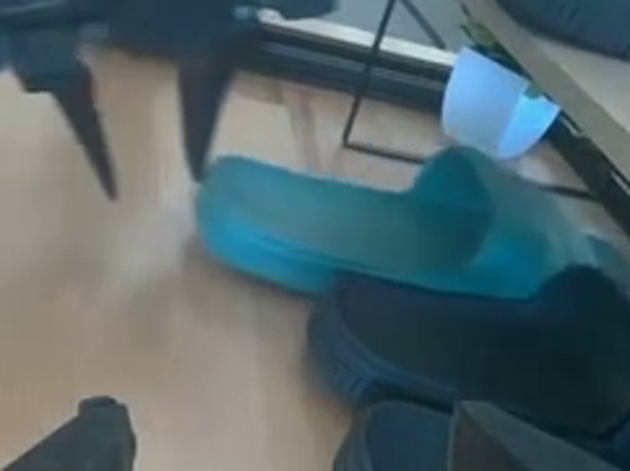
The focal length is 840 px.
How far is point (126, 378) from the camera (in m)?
0.35
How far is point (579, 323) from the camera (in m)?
0.39
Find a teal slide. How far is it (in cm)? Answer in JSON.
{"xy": [469, 232], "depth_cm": 46.9}
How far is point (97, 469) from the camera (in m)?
0.09
